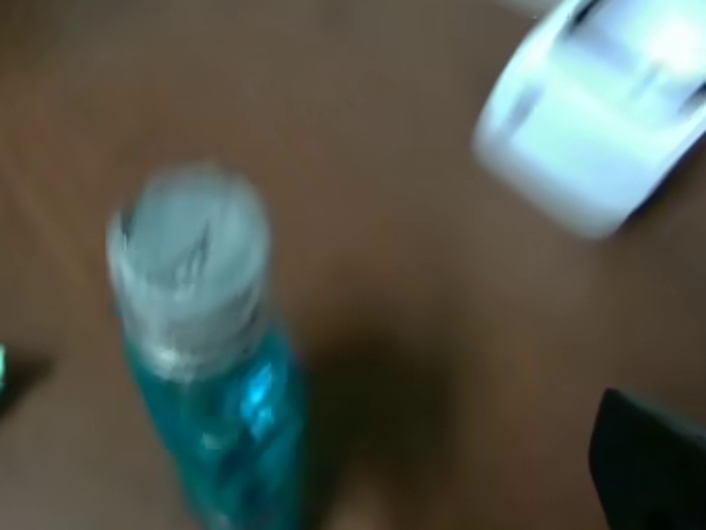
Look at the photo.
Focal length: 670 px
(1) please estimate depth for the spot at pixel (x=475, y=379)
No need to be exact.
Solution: Approx. 31 cm
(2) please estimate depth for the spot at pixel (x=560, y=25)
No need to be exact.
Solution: Approx. 33 cm
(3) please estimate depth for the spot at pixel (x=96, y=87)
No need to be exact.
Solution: Approx. 38 cm
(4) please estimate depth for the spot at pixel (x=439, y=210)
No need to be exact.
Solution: Approx. 36 cm
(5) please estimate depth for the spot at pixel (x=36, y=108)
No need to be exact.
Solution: Approx. 37 cm
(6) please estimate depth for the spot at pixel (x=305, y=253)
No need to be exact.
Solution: Approx. 33 cm
